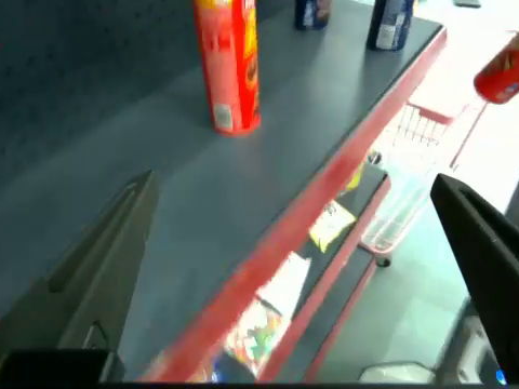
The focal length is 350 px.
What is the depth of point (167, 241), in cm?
35.9
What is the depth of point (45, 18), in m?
0.381
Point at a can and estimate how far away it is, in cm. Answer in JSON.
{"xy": [224, 16], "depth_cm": 36.3}
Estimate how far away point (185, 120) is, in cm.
49.2
